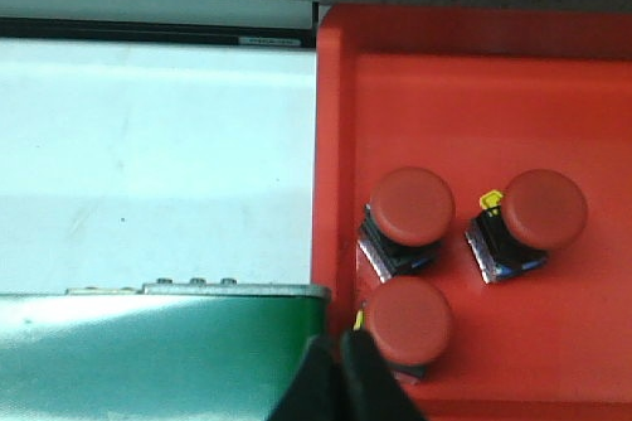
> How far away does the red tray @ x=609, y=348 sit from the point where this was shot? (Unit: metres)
0.326 m
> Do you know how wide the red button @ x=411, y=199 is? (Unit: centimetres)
3.7 cm
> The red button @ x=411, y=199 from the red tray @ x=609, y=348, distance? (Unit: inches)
5.6 in
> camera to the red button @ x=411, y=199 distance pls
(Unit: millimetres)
275 mm
